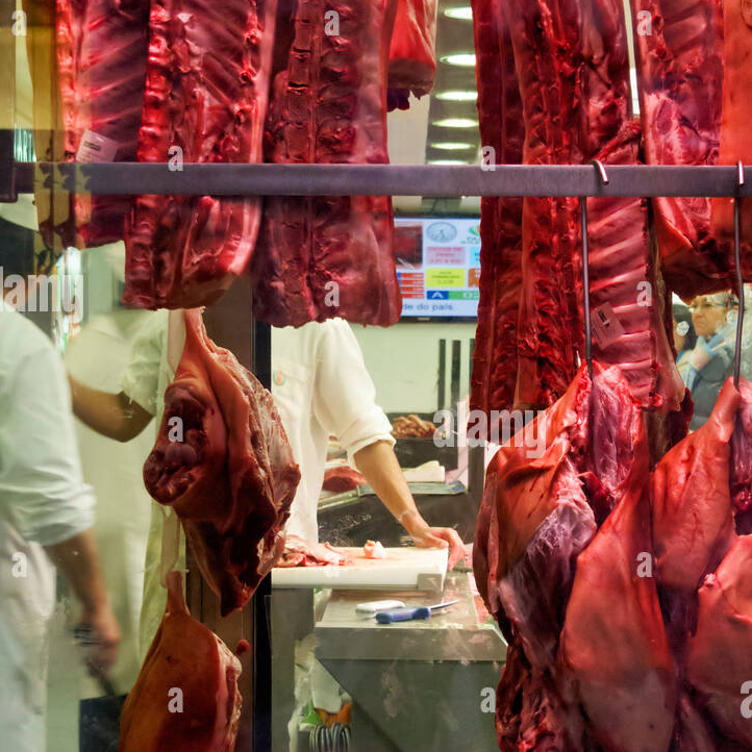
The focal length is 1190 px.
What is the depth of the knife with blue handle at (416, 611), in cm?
291.2
